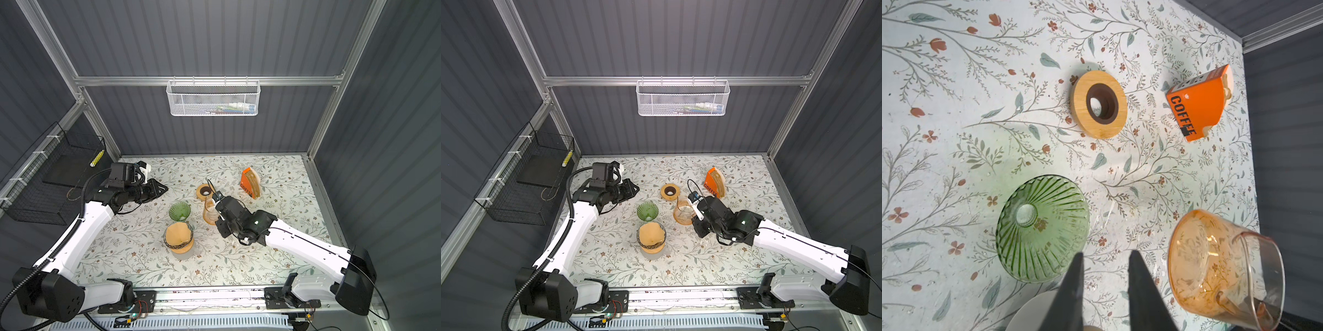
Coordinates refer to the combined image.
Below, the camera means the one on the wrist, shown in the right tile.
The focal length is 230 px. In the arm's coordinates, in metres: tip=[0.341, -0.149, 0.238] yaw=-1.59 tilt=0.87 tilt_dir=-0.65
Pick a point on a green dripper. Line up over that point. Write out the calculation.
Green dripper: pixel (1042, 228)
Spot straight below the gripper: (995, 213)
Error right in the picture: about 0.055 m
Error up in the picture: about -0.019 m
Picture right, in the arm's axes = (cos(yaw), sin(yaw)) = (cos(-1.59), sin(-1.59)) = (-0.019, -1.000)
Picture up, in the arm's axes = (-sin(yaw), cos(yaw)) = (1.000, -0.019)
Move = error right * picture right + error up * picture up = 0.055 * (-0.019, -1.000) + (-0.019) * (1.000, -0.019) = (-0.020, -0.055) m
New position = tip + move = (0.341, -0.149) + (-0.020, -0.055) = (0.321, -0.204) m
Distance to move = sqrt((-0.020)^2 + (-0.055)^2) = 0.059 m
Already lined up (within 0.02 m)? 0.059 >= 0.02, so no
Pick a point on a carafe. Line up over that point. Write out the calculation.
Carafe: pixel (1214, 261)
Spot straight below the gripper: (995, 213)
Error right in the picture: about 0.167 m
Error up in the picture: about -0.038 m
Picture right, in the arm's axes = (cos(yaw), sin(yaw)) = (cos(-1.59), sin(-1.59)) = (-0.019, -1.000)
Picture up, in the arm's axes = (-sin(yaw), cos(yaw)) = (1.000, -0.019)
Move = error right * picture right + error up * picture up = 0.167 * (-0.019, -1.000) + (-0.038) * (1.000, -0.019) = (-0.041, -0.166) m
New position = tip + move = (0.341, -0.149) + (-0.041, -0.166) = (0.300, -0.315) m
Distance to move = sqrt((-0.041)^2 + (-0.166)^2) = 0.171 m
Already lined up (within 0.02 m)? 0.171 >= 0.02, so no
